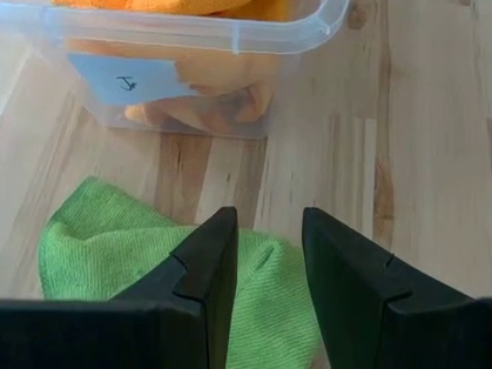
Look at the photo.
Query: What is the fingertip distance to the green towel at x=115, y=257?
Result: That's about 16cm.
